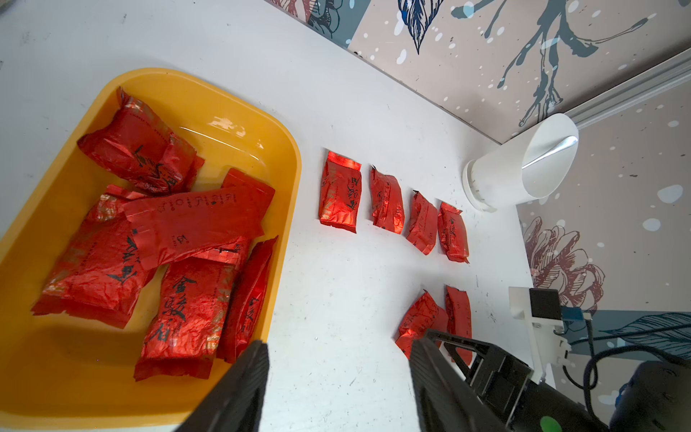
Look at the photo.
Am I to the right of the red foil sachet at x=135, y=147, meaning I should slide left?
[A] No
[B] Yes

[B] Yes

how far is the red foil sachet at x=135, y=147 in front of gripper along the direction its pointing
[A] 13.2 cm
[B] 19.3 cm
[C] 28.1 cm
[D] 40.9 cm

[A] 13.2 cm

